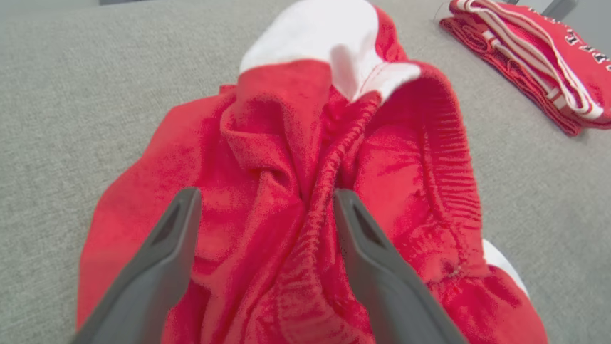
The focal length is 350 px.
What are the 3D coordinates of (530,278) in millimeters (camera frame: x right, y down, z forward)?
(134, 64, 214)

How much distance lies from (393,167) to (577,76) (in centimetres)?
31.4

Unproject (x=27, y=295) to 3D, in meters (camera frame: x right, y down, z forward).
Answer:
(-0.113, 0.050, 0.130)

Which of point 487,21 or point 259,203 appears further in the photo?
point 487,21

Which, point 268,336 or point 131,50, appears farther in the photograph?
point 131,50

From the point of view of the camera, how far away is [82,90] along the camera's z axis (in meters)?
0.197

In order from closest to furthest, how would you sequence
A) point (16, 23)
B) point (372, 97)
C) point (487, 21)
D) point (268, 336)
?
point (268, 336) → point (372, 97) → point (16, 23) → point (487, 21)

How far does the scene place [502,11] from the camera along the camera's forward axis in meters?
0.349

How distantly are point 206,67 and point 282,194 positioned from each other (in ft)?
0.522

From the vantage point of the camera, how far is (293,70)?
115 mm

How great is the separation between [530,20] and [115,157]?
40.3 centimetres

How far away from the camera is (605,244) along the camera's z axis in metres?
0.255

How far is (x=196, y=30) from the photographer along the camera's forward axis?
0.263 metres

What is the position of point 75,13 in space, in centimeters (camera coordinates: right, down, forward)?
(-17.5, -12.1, 24.9)

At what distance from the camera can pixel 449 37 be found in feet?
1.174

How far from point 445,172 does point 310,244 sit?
0.251 ft

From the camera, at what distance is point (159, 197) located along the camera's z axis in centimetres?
13.5

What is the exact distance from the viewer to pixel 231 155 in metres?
0.132

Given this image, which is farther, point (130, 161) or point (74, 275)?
point (130, 161)

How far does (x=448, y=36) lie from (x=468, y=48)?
22 millimetres

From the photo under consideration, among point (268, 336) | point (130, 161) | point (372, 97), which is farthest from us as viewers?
point (130, 161)

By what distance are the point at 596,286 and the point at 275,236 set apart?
23.9 centimetres

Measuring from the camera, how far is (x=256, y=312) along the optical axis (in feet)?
0.320
